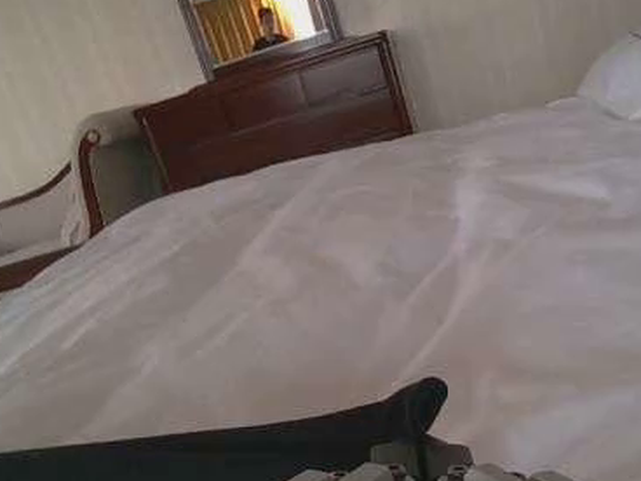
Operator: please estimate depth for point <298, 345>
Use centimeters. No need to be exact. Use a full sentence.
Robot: From the lens, point <298, 345> is about 51 cm away.
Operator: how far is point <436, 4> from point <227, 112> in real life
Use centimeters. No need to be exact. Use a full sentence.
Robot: Measured in 3D, the distance from point <227, 112> to point <436, 4> is 112 cm.
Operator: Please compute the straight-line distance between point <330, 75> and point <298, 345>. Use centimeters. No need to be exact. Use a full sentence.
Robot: In the real scene, point <330, 75> and point <298, 345> are separated by 259 cm, point to point.
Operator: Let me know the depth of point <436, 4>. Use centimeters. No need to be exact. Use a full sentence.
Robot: In camera coordinates, point <436, 4> has a depth of 328 cm.
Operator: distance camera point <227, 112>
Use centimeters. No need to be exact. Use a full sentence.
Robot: The camera sees point <227, 112> at a depth of 309 cm.
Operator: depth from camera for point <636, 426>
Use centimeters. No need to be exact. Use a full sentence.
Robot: By my estimate, point <636, 426> is 29 cm from the camera.
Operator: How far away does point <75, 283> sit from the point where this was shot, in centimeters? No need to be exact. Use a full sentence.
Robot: The depth of point <75, 283> is 99 cm.
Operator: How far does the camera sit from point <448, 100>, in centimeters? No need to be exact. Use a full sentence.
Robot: From where the picture was taken, point <448, 100> is about 338 cm away.
